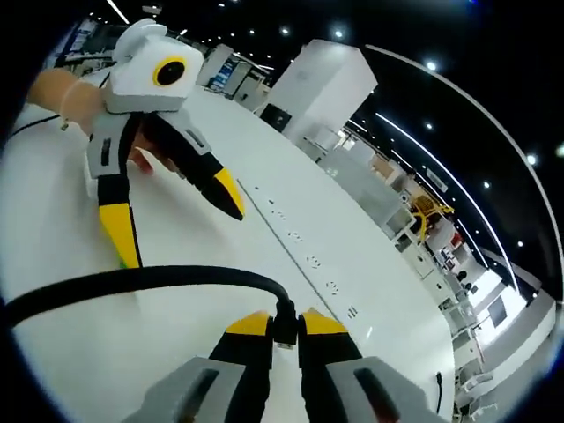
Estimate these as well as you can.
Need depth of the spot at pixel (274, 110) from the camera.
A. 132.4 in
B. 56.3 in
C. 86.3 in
C
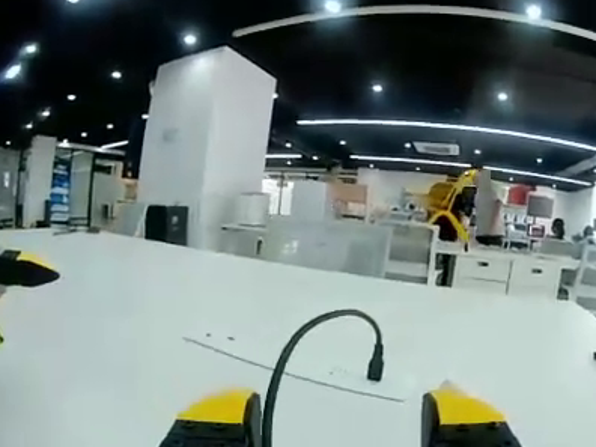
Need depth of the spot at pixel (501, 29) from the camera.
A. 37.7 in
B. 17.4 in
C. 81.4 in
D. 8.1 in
C
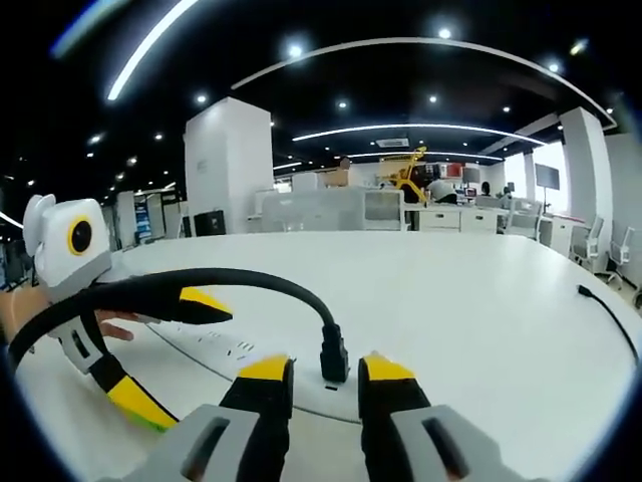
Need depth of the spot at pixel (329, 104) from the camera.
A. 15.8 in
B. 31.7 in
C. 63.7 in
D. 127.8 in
D
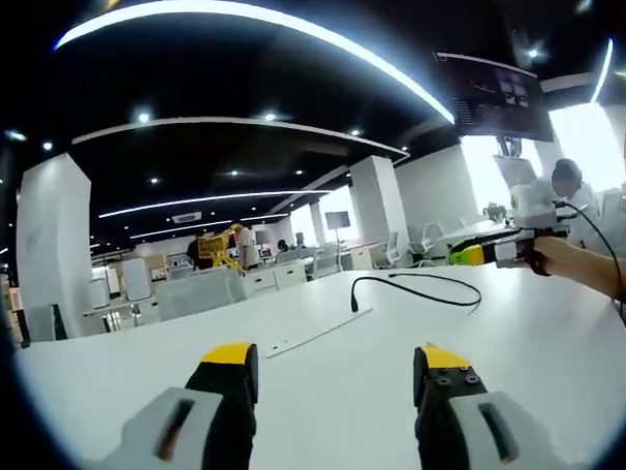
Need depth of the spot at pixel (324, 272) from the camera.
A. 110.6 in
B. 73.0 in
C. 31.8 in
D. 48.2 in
A
